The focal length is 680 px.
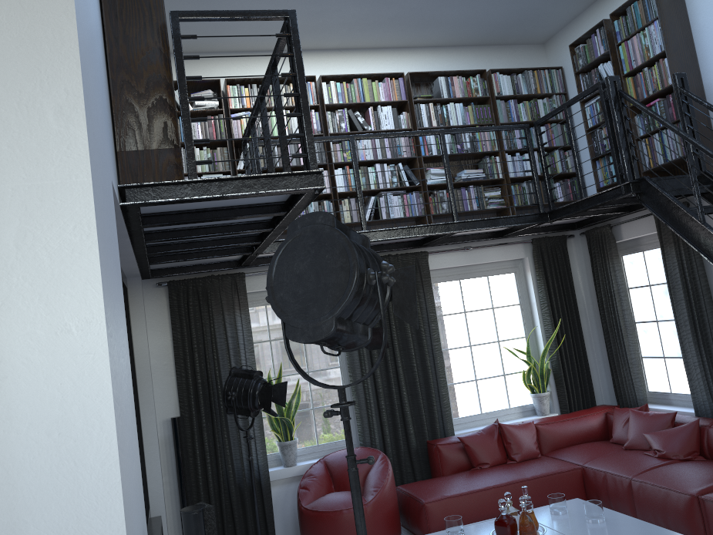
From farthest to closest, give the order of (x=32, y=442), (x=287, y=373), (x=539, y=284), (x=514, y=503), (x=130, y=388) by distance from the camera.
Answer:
(x=539, y=284) > (x=287, y=373) > (x=514, y=503) > (x=130, y=388) > (x=32, y=442)

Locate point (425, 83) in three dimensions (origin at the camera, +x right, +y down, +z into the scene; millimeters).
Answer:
(720, -1908, 7022)

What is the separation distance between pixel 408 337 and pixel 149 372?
235 centimetres

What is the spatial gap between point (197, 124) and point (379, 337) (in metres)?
4.44

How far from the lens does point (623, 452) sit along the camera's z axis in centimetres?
580

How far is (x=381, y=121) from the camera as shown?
6556 mm

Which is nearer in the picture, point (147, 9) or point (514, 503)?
point (147, 9)

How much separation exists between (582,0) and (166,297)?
481 centimetres

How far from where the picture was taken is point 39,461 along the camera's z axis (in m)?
1.51

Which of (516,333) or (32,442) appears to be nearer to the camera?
(32,442)

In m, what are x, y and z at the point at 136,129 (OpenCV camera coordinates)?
(-1.02, -0.64, 3.15)

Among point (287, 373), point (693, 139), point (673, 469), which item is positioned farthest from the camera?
point (287, 373)

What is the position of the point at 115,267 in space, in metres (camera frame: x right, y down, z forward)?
(-0.78, 0.00, 2.19)

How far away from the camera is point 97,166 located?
1.86m

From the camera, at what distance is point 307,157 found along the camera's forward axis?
3301mm

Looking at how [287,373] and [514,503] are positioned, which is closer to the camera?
[514,503]

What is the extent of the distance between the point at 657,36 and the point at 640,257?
2.14m

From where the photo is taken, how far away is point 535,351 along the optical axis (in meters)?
7.13

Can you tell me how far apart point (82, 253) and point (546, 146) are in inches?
241

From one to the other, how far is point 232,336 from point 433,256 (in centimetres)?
214

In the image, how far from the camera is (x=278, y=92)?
394cm

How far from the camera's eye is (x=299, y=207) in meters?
3.69

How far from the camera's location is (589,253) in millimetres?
7025
